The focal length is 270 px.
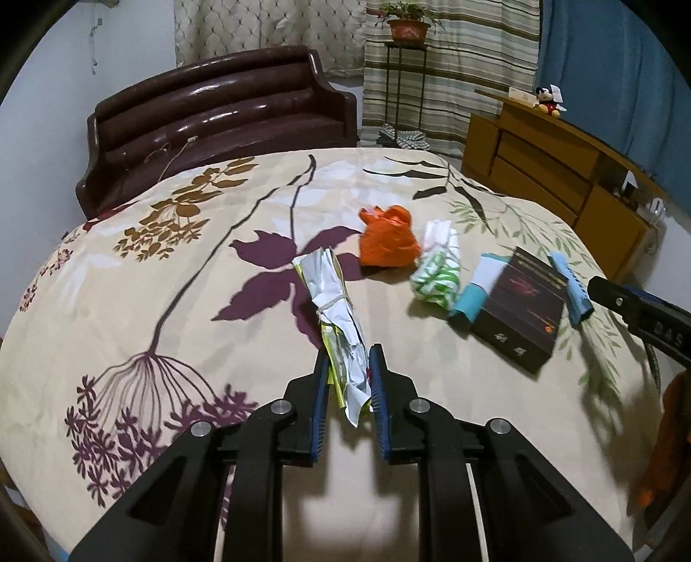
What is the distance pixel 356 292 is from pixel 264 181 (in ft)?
0.805

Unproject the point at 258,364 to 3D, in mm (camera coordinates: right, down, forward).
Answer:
(-51, 41, 138)

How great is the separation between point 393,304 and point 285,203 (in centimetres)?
15.6

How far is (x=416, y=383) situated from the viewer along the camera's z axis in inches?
5.27

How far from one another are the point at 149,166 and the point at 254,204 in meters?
1.584

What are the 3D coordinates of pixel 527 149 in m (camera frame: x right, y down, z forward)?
(0.980, -0.777, 1.064)

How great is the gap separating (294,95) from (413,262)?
210.9cm

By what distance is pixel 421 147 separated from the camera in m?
1.703

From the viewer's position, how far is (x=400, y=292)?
17.4 centimetres

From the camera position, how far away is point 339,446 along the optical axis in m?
0.111

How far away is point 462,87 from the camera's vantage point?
1.451 meters

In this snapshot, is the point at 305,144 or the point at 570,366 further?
the point at 305,144

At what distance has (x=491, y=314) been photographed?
0.137 metres

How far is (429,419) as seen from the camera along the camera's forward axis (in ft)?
0.231

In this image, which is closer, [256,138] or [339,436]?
[339,436]

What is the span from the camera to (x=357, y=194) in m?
0.261

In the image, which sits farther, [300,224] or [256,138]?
[256,138]

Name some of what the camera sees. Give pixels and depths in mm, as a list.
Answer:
- floral bedspread [172,267]: 192 mm
- dark box [522,302]: 143 mm
- teal carton [470,293]: 156 mm
- orange bag [389,238]: 167 mm
